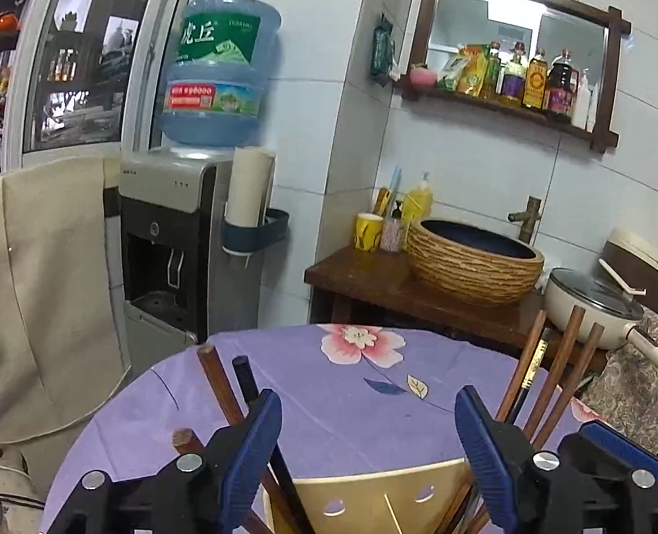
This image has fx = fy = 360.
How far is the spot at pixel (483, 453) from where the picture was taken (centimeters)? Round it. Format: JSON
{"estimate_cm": 8}
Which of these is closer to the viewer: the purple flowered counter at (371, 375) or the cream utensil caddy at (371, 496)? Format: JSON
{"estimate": "cream utensil caddy"}
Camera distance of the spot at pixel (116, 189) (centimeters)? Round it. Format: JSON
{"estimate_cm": 82}
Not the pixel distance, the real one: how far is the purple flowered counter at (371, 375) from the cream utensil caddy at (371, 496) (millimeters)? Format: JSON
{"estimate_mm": 334}
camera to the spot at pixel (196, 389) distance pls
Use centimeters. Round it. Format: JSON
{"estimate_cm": 41}
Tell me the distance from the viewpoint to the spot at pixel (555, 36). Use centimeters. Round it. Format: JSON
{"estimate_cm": 83}
